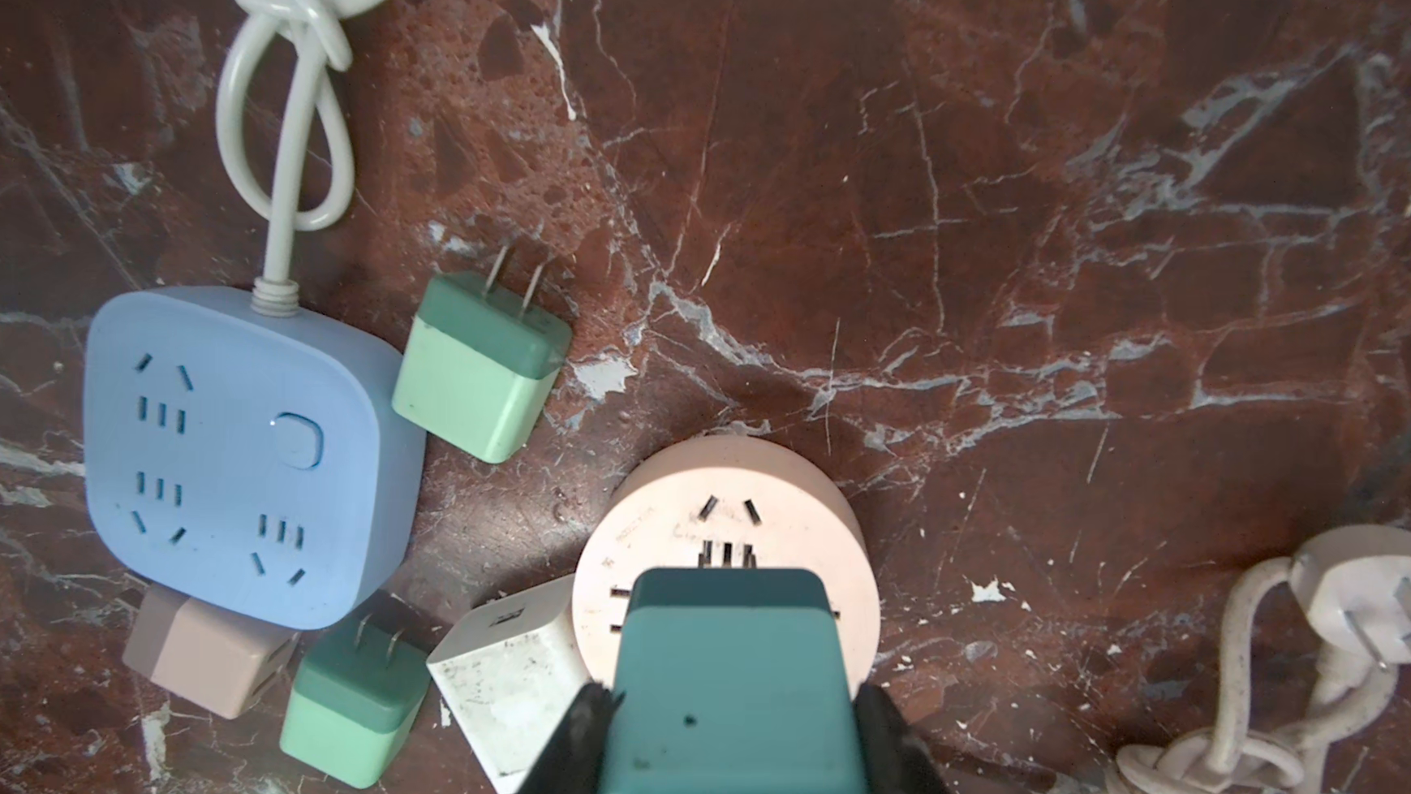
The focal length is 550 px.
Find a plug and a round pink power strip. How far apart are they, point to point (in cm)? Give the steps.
Plug: pixel (488, 346), depth ≈ 16.5 cm
Round pink power strip: pixel (725, 502), depth ≈ 16.9 cm
Gap across the image ≈ 8.4 cm
Depth gap = 16.9 - 16.5 = 0.4 cm
Straight-line distance = sqrt(gap across the image^2 + depth gap^2) = sqrt(8.4^2 + 0.4^2) = 8.4 cm
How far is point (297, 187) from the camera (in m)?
0.17
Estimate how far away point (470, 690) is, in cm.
19.0
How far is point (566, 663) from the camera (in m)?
0.18
